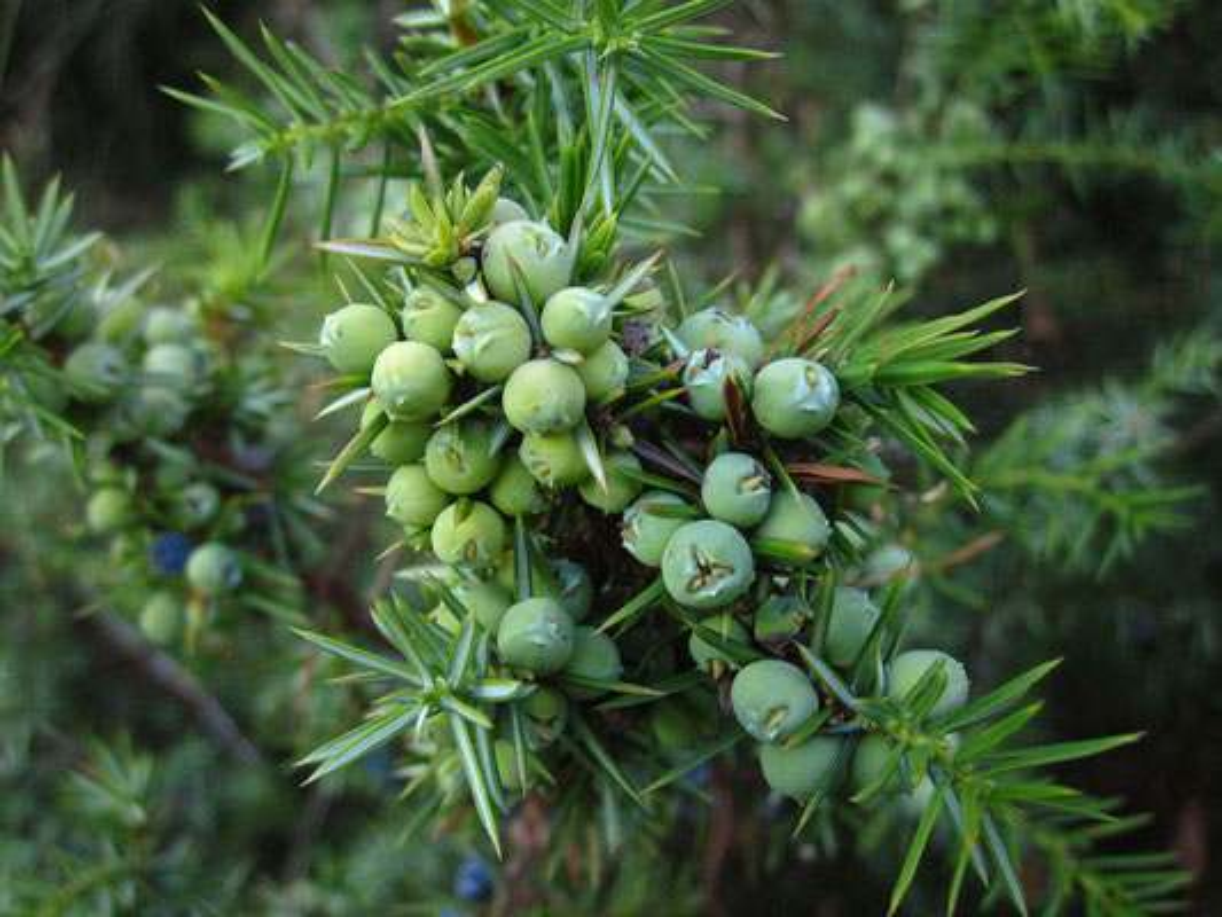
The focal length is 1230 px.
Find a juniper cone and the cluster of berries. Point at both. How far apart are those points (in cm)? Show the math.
Juniper cone: pixel (773, 700), depth ~ 10.7 cm
Cluster of berries: pixel (572, 468), depth ~ 10.8 cm
Offset in the image plane ~ 2.7 cm
Depth offset = 10.8 - 10.7 = 0.1 cm
Straight-line distance = sqrt(offset in the image plane**2 + depth offset**2) = sqrt(2.7**2 + 0.1**2) = 2.7 cm
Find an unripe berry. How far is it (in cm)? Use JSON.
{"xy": [707, 565], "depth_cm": 10.4}
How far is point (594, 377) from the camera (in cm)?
10.6
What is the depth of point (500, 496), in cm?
11.3
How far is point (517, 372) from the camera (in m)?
0.103
